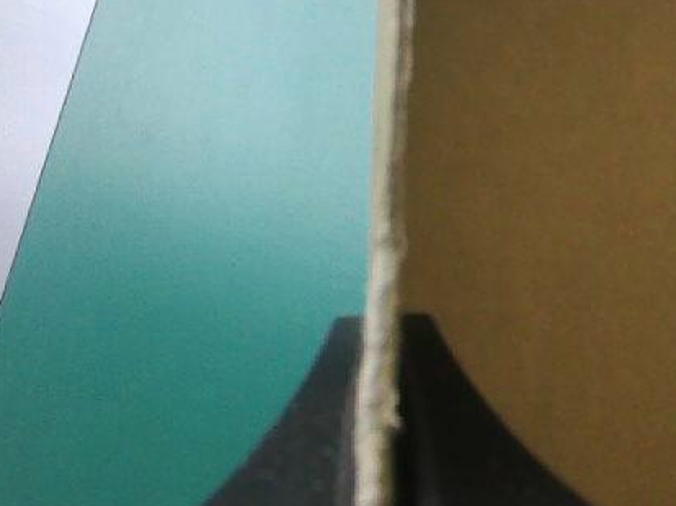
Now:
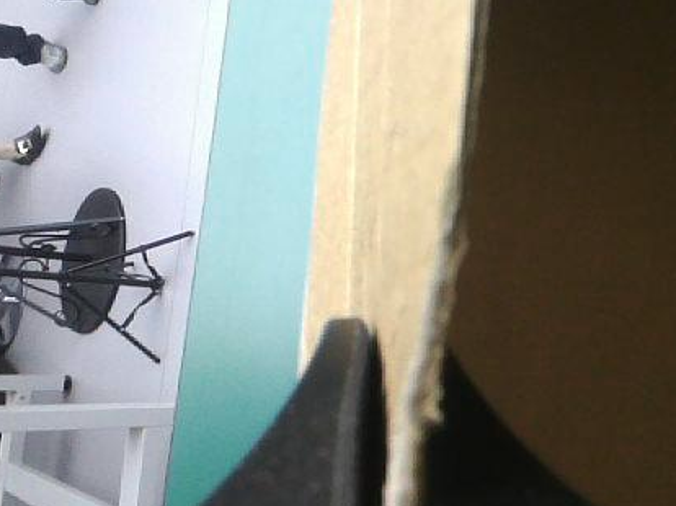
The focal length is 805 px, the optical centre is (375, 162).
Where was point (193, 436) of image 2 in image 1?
[87, 182]
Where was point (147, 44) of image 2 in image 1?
out of view
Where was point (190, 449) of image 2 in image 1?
[81, 194]
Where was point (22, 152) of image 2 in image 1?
out of view
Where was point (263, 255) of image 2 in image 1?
[204, 21]
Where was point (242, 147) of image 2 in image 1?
out of view
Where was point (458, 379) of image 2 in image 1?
on the gripper
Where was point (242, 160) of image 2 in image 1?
out of view
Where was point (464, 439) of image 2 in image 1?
on the gripper
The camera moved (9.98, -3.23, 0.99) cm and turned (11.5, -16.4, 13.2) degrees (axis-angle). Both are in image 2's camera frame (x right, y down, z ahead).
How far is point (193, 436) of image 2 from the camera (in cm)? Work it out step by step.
In image 1: (87, 182)
Lens distortion: small
With the camera's turn undone = (87, 182) rotated by (-11.5, 16.4, -13.2) degrees = (353, 379)
Parallax in x = 353 - 193 = 160 px
Pixels from centre = 353 - 375 = -22 px
Depth = (focal length * move right - pixels from centre * move ahead) / parallax = (805 * 9.98 - (-22) * 0.99) / 160 = (8033.9 - (-21.78)) / 160 = 8055.68 / 160 = 50.3 cm
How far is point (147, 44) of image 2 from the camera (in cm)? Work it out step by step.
In image 1: out of view, so can't triangulate
Estimated depth ~ 275.5 cm
